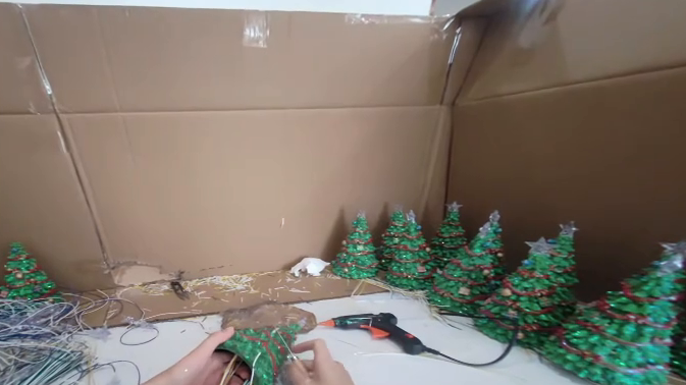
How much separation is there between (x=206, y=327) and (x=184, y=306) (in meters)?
0.09

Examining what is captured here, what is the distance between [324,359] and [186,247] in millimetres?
435

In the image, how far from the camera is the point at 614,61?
639 mm

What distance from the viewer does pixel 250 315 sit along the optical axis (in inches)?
18.93

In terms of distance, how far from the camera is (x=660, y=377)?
407 mm

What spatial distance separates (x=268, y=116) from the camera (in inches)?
25.01

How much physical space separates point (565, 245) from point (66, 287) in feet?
2.91

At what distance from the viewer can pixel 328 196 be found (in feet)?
2.43

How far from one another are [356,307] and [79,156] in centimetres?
60.5

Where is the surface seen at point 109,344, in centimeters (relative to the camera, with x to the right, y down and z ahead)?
(-34.6, 29.9, 36.3)

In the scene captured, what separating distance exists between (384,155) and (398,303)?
1.334 feet

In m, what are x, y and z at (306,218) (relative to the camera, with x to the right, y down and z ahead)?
(-0.079, 0.075, 0.726)

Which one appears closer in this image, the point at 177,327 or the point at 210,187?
the point at 177,327

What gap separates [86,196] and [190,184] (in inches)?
7.58

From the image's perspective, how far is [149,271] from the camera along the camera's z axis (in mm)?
657

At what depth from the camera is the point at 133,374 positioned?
0.30 m

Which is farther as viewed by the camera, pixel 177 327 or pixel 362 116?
pixel 362 116

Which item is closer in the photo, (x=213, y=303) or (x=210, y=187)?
(x=213, y=303)

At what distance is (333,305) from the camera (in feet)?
1.85

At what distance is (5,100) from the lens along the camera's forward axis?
1.411 feet

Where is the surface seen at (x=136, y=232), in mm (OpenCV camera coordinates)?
(-401, 90, 552)
